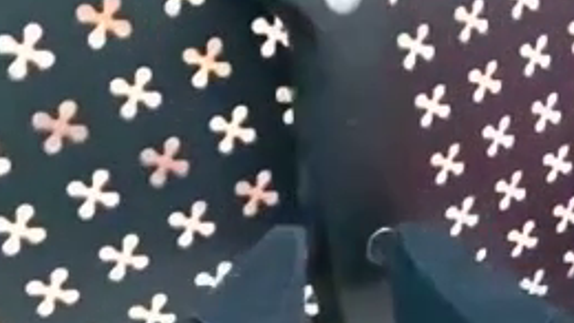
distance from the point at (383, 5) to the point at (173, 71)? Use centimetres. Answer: Approximately 3.3 centimetres.
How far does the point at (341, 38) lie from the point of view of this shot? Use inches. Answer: Approximately 4.1 inches.
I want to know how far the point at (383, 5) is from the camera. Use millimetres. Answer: Approximately 104 millimetres.
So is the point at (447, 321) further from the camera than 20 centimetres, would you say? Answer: No.
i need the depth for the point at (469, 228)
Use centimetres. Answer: Approximately 13.0 centimetres.
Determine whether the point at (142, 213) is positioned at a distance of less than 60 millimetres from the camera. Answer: No.
